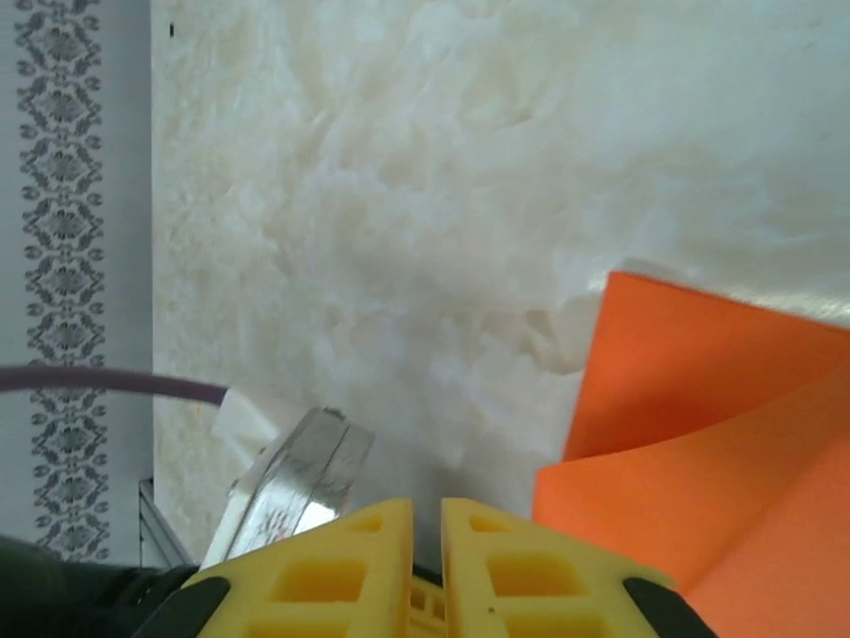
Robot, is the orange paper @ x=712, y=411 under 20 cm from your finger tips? Yep.
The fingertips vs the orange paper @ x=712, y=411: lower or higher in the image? Lower.
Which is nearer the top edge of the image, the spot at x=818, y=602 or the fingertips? The fingertips.
